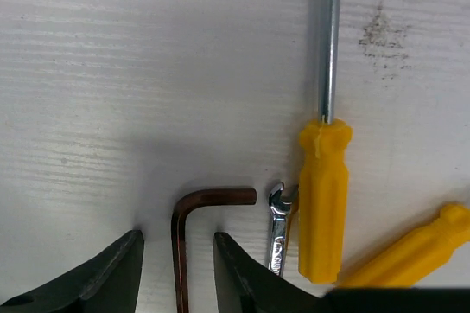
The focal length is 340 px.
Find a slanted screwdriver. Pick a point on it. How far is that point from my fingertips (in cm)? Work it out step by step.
Where the fingertips would meet: at (177, 237), depth ≈ 14.9 cm
Slanted screwdriver: at (422, 246), depth ≈ 13.6 cm
Ahead = object depth - fingertip depth = 13.6 - 14.9 = -1.3 cm
Right of the fingertips ≈ 10.0 cm
Down from the fingertips ≈ 0.3 cm
Straight-line distance = √(ahead² + right² + down²) = √((-1.3)² + 10.0² + 0.3²) = 10.1 cm
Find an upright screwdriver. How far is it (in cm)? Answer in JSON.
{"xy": [323, 202], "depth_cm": 12.2}
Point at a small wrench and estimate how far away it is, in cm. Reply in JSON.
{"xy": [280, 229], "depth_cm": 14.4}
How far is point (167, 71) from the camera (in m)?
0.11
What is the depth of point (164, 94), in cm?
11.4
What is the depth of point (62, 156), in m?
0.13
